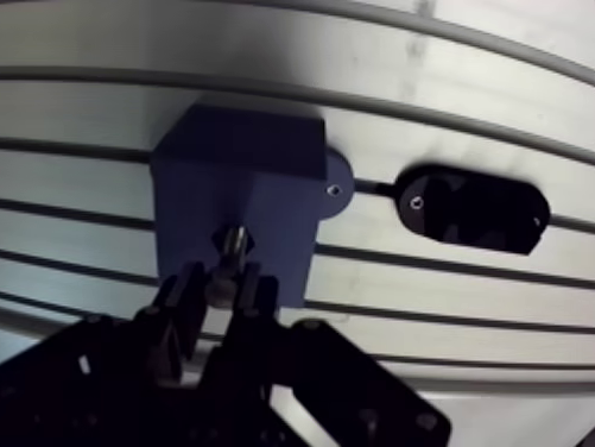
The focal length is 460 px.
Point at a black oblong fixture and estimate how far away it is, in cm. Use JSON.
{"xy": [469, 208], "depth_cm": 25.6}
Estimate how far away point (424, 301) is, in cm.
31.8
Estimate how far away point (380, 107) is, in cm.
24.4
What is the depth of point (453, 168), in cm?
25.6
